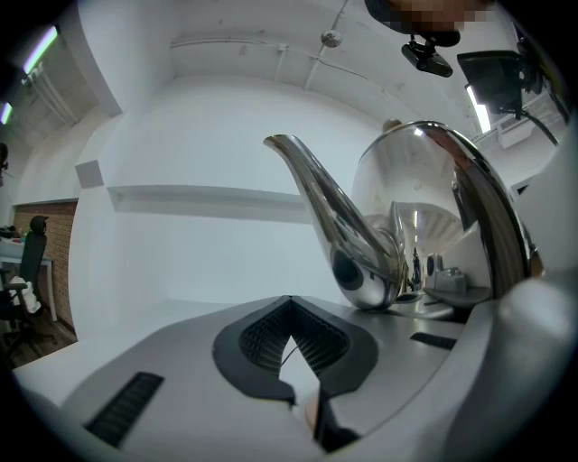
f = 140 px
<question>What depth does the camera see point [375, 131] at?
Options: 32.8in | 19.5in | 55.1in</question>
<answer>55.1in</answer>
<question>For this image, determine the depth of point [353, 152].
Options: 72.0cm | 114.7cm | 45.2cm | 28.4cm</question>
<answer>114.7cm</answer>
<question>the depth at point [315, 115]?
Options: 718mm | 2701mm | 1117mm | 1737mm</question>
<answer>1117mm</answer>
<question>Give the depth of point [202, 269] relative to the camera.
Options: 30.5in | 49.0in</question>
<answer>30.5in</answer>
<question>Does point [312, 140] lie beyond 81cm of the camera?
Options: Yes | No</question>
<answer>Yes</answer>
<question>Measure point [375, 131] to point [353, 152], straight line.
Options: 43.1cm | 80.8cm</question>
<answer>80.8cm</answer>
